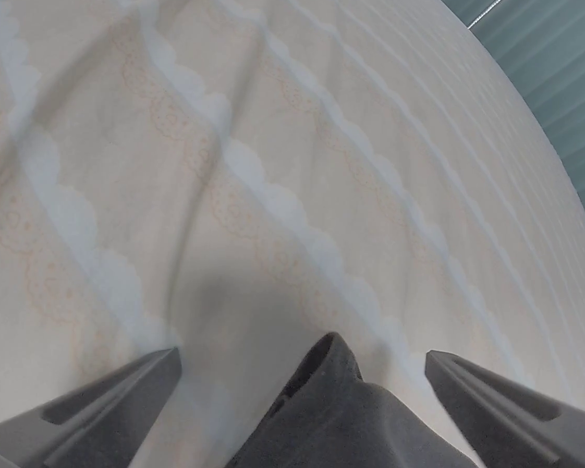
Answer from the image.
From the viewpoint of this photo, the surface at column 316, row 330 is 11 centimetres away.
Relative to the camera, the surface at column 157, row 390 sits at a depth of 7 centimetres.
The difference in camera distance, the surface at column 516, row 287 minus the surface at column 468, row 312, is 4 centimetres.
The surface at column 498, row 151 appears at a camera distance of 29 centimetres.
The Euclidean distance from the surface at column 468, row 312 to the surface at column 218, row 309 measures 16 centimetres.
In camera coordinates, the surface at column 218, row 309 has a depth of 10 centimetres.
